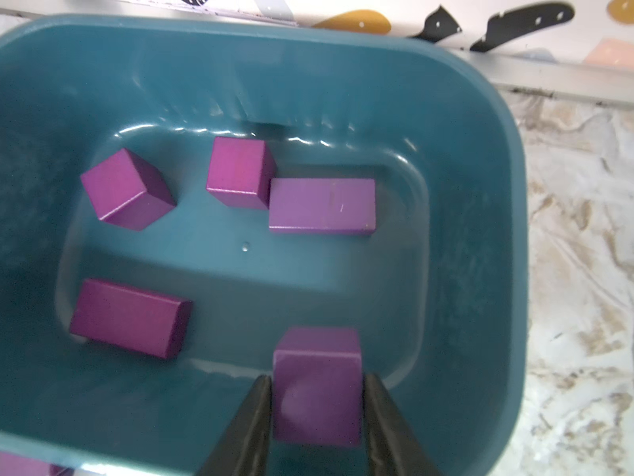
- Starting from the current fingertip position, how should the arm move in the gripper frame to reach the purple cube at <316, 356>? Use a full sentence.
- For the jaws to reach the purple cube at <316, 356>, they need to travel 0.1 cm to the left, 1.7 cm up and 0.2 cm back.
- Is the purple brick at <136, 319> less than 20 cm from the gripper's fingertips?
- yes
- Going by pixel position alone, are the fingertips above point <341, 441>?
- Yes.
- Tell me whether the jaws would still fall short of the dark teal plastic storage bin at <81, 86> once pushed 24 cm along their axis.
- no
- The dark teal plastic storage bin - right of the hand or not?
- no
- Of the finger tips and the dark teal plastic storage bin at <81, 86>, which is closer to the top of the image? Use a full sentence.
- The dark teal plastic storage bin at <81, 86> is closer to the top edge than the finger tips.
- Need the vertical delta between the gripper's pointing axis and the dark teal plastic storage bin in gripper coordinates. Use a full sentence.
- Viewed through the wrist-mounted camera, the dark teal plastic storage bin is displaced vertically from the gripper's boresight by 9.1 cm up.
